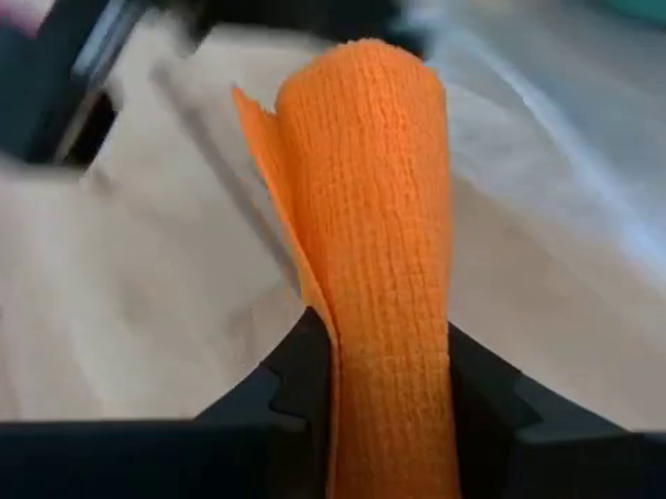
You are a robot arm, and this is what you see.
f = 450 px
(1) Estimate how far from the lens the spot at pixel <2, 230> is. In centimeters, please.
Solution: Approximately 22.9 centimeters.
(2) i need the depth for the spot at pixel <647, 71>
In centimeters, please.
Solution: Approximately 19.9 centimeters.
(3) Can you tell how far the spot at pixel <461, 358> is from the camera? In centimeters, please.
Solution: Approximately 8.0 centimeters.
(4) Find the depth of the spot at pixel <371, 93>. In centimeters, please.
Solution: Approximately 9.7 centimeters.
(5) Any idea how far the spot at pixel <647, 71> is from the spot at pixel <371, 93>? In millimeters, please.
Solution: Approximately 174 millimeters.
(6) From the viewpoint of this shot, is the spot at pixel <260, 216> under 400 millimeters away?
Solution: Yep.
